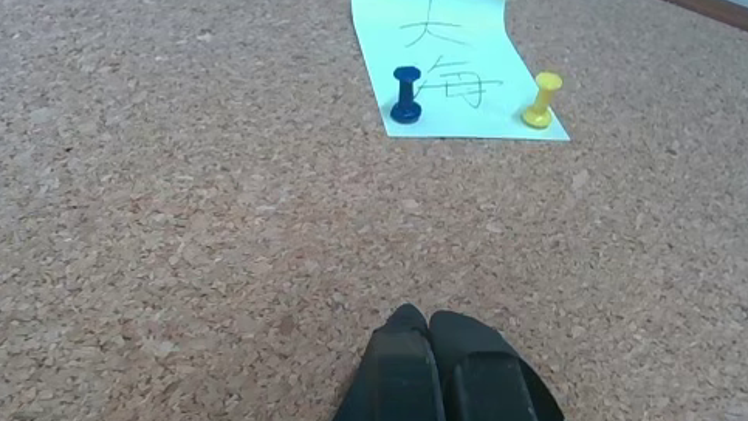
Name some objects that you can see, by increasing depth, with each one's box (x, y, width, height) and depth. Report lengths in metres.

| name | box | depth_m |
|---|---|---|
| blue push pin | [390, 67, 31, 57] | 0.157 |
| yellow push pin | [522, 71, 40, 57] | 0.166 |

